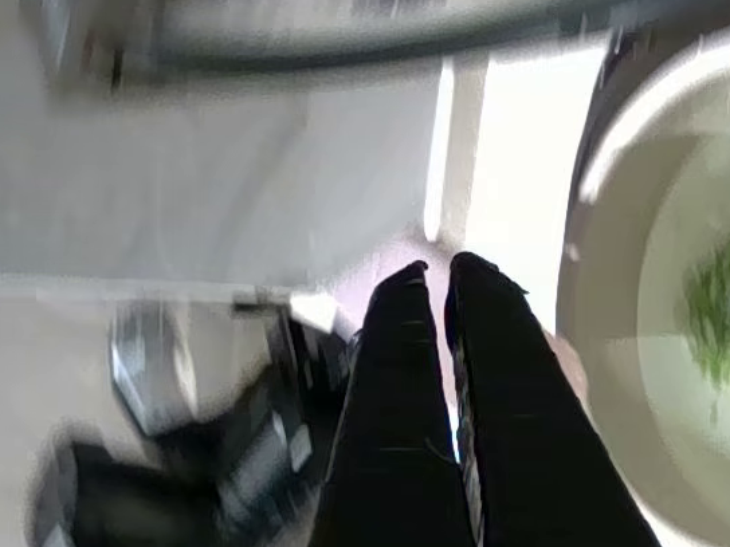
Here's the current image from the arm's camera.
Estimate depth: the spot at (152, 188). Measure in inches. Answer in a sentence.
=> The spot at (152, 188) sits about 30.8 inches away.
Between the spot at (152, 188) and the spot at (372, 132), what's the distance, in inches? Tell me briefly.
=> Around 8.7 inches.
Please compare the spot at (693, 59) and the spot at (596, 223) and say which is nearer to the camera. Answer in a sentence.
=> The nearer one is the spot at (693, 59).
If I'm looking through this camera, how far away is the spot at (372, 132), in inches? Tell me briefly.
=> Roughly 34.0 inches.
How far is the spot at (722, 536) from me, looking through this camera, in inches? Answer in a sentence.
=> Its depth is about 15.3 inches.
How much distance separates the camera from the spot at (668, 499), in inches? Answer in a sentence.
=> Its depth is about 16.4 inches.
Depth estimate for the spot at (679, 479), please. Measure in inches. Answer in a sentence.
=> The depth is 17.0 inches.
